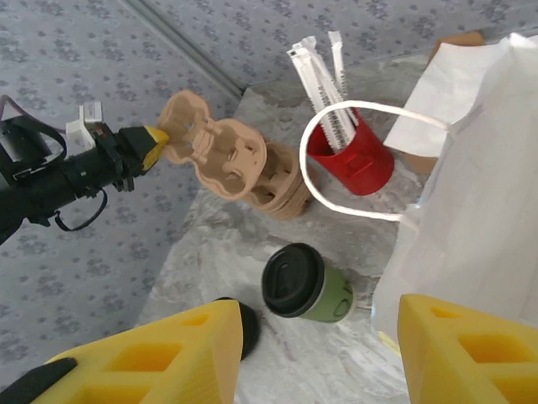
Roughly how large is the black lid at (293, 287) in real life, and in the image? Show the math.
Actual size ≈ 8.3 cm
Edges: (293, 244), (293, 317)
Size in pixels = 317 − 244 = 73 px
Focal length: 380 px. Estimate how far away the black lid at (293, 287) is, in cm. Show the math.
Distance from the camera = focal length × actual size / size in pixels = 380 × 8.3 / 73 = 43.2 cm
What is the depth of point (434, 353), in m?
0.067
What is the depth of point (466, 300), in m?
0.271
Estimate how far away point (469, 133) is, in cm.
24.8
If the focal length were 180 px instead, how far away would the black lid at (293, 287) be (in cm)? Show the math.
Distance from the camera = focal length × actual size / size in pixels = 180 × 8.3 / 73 = 20.5 cm
